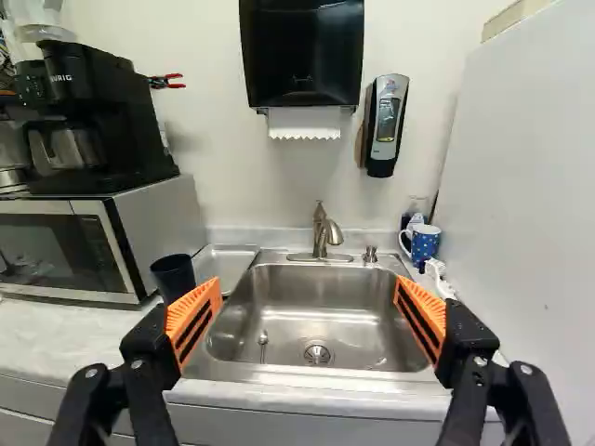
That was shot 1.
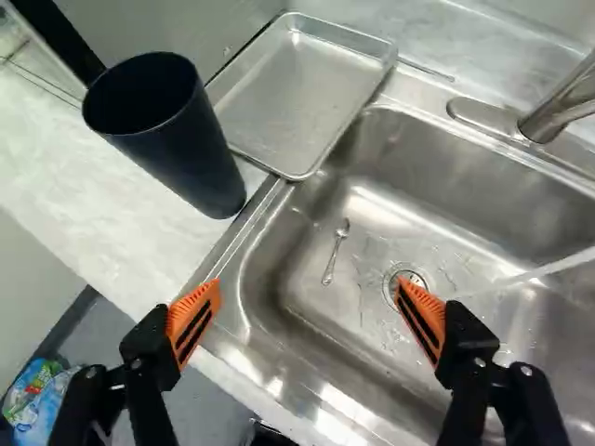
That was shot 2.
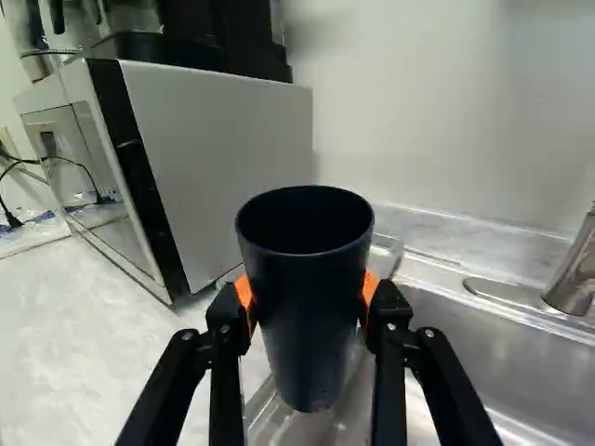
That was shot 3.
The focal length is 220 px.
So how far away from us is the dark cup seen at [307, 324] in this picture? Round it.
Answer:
It's roughly 12 cm from the lens.
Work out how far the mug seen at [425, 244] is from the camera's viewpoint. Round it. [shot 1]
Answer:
75 cm.
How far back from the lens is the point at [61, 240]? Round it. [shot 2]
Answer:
It's roughly 31 cm from the lens.
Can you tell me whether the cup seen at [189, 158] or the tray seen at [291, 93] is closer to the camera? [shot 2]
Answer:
The cup is closer.
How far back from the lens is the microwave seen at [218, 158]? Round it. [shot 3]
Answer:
It's about 31 cm away.
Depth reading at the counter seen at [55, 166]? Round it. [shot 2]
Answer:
Around 34 cm.
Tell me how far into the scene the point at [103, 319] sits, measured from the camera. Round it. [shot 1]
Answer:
The point at [103, 319] sits about 59 cm away.
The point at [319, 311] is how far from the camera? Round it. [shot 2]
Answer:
47 cm, roughly.
